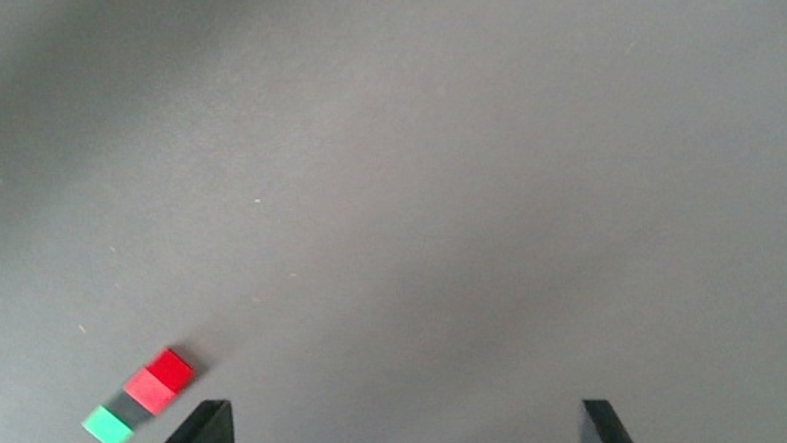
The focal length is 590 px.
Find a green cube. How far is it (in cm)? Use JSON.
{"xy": [102, 423], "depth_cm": 55.7}
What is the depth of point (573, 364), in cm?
49.4
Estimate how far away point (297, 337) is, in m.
0.517
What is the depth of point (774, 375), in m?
0.478
